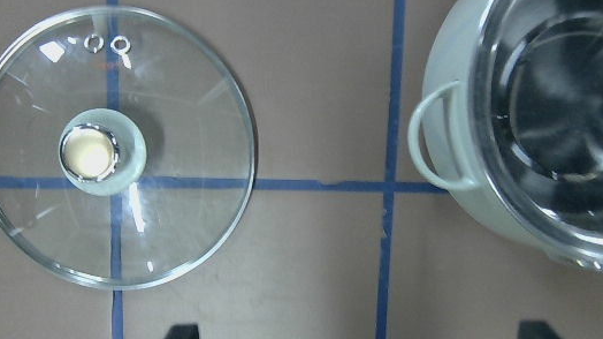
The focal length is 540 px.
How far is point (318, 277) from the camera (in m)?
0.48
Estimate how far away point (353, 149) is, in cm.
46.9
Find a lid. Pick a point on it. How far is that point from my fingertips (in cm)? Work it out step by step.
Where the fingertips would meet: at (357, 338), depth ~ 15.9 cm
Lid: at (114, 140), depth ~ 40.4 cm
Ahead = object depth - fingertip depth = 40.4 - 15.9 = 24.5 cm
Right of the fingertips ~ -16.5 cm
Down from the fingertips ~ -8.9 cm
Total distance = sqrt(ahead**2 + right**2 + down**2) = sqrt(24.5**2 + (-16.5)**2 + (-8.9)**2) = 30.8 cm
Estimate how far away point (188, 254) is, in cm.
47.7
